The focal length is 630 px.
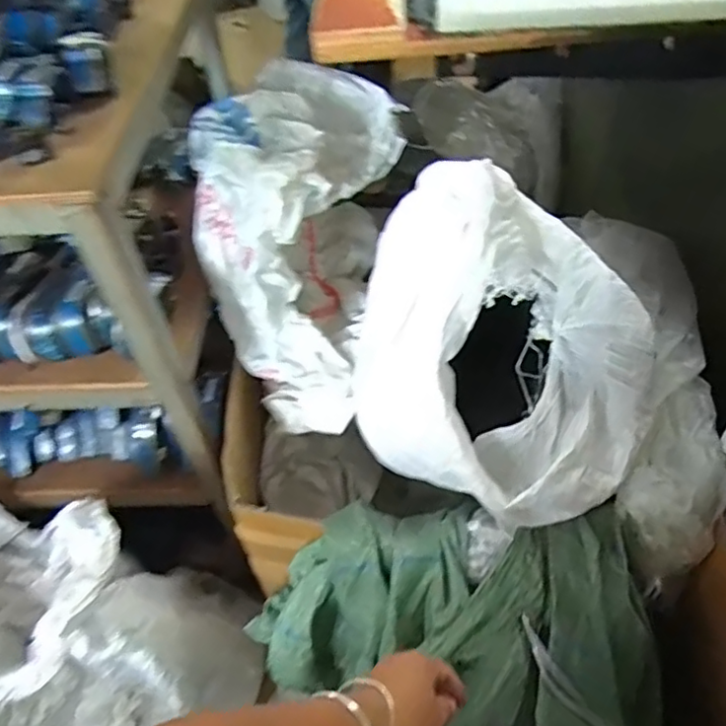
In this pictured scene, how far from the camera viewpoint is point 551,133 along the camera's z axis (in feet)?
5.478

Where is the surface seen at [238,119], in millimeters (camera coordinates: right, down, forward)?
(-185, -361, 928)

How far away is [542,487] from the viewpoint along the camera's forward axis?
2.129 feet

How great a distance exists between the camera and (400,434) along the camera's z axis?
0.767m

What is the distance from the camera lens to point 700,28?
0.772m

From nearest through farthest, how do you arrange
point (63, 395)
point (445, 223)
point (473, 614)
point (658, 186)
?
point (445, 223), point (473, 614), point (63, 395), point (658, 186)

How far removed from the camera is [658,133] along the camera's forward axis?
1.232m

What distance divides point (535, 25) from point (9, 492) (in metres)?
1.029

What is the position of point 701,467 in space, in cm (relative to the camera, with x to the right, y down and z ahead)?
(41.3, 12.7, 76.2)

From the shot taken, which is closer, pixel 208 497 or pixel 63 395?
pixel 63 395

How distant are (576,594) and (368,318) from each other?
405 mm

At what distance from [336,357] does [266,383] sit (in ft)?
0.425

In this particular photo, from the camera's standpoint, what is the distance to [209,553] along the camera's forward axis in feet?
4.039

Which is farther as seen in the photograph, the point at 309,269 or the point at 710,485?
the point at 309,269

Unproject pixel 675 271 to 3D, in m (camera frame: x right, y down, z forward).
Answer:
(0.480, -0.140, 0.961)

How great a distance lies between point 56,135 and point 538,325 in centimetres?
54.4

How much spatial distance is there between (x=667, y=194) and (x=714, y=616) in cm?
83.7

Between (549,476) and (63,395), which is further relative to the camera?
(63,395)

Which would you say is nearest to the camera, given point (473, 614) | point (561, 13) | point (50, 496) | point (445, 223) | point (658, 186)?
point (445, 223)

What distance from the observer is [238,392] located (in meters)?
0.964

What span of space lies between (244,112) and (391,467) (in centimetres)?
56.1

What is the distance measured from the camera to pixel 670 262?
97.1 centimetres

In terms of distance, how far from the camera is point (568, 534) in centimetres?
72.6
